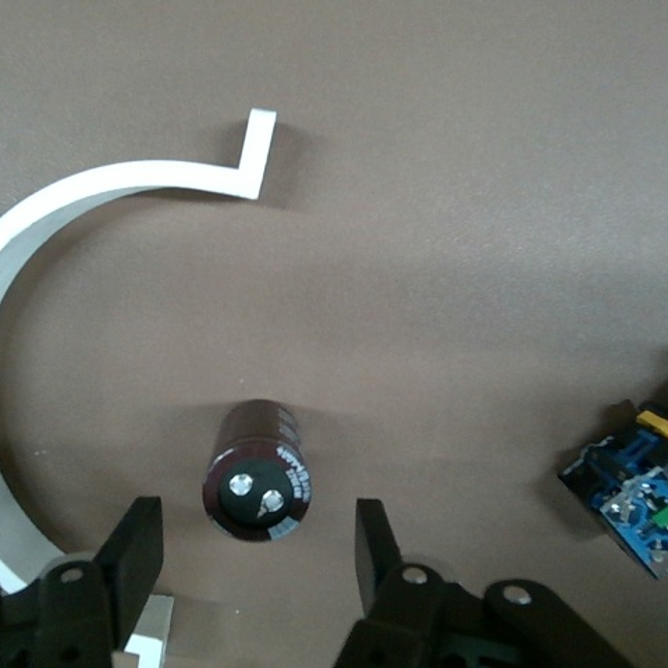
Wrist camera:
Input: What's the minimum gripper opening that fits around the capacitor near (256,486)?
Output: 1.1 inches
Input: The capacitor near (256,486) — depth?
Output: 5.6 inches
